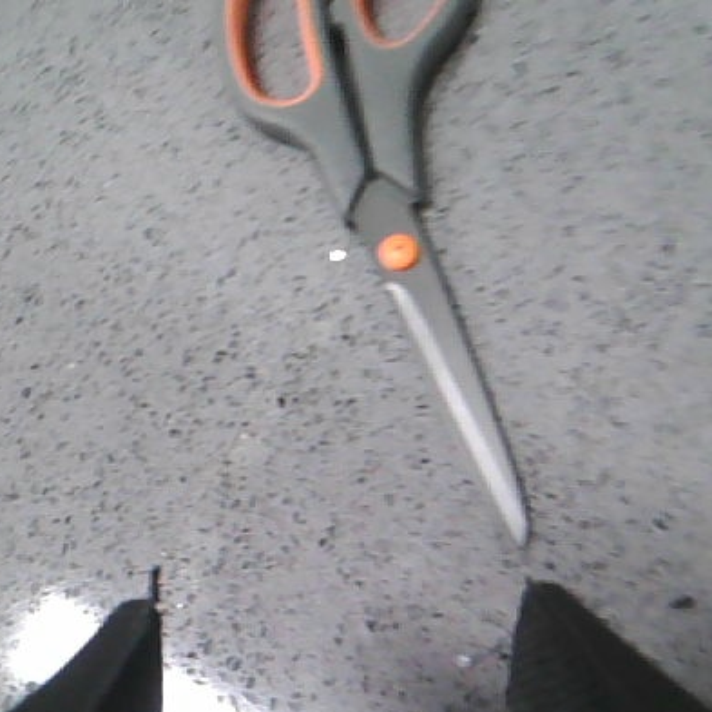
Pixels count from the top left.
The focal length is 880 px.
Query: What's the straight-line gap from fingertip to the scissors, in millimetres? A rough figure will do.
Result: about 173 mm
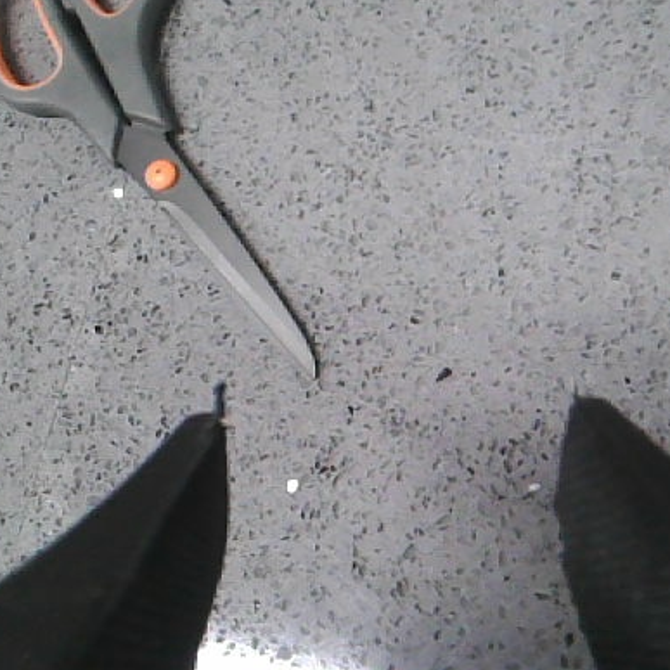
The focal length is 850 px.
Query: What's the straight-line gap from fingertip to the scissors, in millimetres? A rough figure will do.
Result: about 205 mm
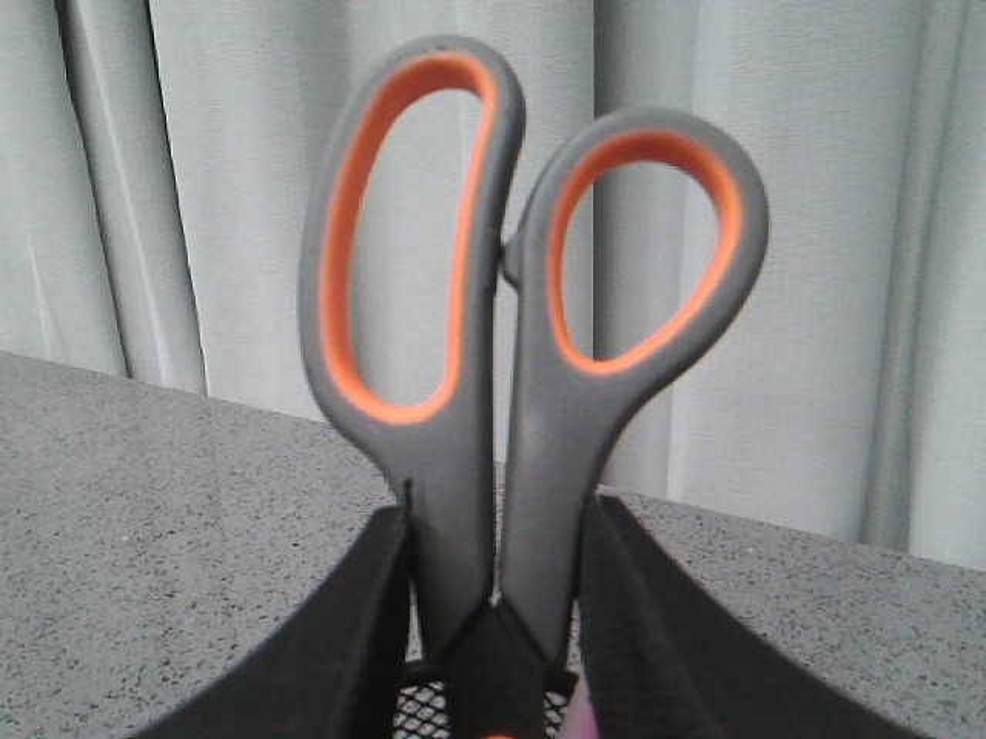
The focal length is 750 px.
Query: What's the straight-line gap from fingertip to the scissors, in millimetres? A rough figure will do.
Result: about 11 mm
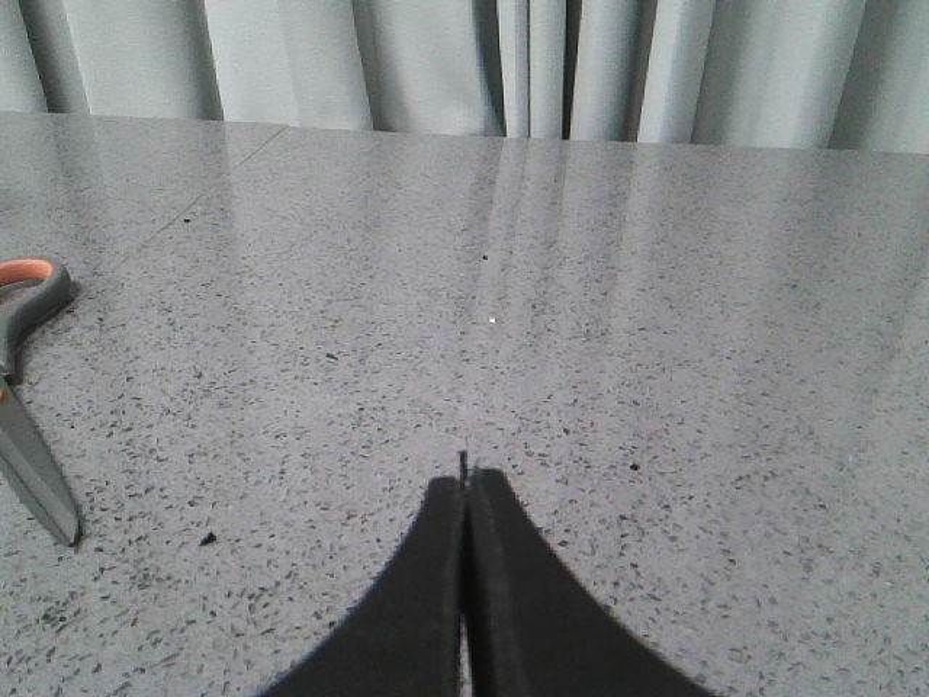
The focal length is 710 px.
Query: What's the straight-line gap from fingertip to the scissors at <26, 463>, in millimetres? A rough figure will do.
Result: about 170 mm
